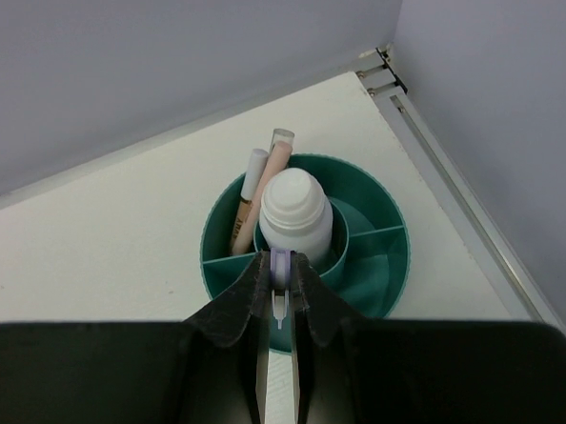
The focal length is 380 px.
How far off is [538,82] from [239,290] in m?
0.30

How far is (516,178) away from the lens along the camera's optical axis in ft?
1.14

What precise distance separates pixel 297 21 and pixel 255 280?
34.9 cm

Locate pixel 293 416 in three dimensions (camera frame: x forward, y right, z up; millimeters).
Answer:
(307, 9, -168)

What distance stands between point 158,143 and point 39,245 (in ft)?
0.54

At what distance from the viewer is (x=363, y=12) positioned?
405 millimetres

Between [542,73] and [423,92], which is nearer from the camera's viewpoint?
[542,73]

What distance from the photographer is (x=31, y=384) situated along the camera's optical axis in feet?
0.10

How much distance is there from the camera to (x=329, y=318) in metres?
0.08

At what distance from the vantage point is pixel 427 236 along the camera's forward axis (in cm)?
35.4

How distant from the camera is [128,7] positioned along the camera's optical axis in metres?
0.30

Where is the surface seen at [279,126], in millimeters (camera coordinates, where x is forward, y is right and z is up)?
(415, -4, 95)

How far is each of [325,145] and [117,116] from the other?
0.23 meters

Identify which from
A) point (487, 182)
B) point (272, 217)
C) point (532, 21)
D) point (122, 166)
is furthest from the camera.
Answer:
point (122, 166)

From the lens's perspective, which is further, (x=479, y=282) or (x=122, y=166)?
(x=122, y=166)

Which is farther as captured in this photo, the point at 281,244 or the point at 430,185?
the point at 430,185

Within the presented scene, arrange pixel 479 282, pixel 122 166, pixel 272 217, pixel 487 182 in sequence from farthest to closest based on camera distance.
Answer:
pixel 122 166, pixel 487 182, pixel 479 282, pixel 272 217

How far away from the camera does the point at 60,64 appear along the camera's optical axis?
323mm

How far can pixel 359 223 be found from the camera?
304 mm

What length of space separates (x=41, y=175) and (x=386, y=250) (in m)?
0.39

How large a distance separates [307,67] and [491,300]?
31.4 cm

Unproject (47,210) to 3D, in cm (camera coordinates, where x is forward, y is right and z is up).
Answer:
(40.1, -25.6, 0.2)

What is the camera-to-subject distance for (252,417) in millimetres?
88
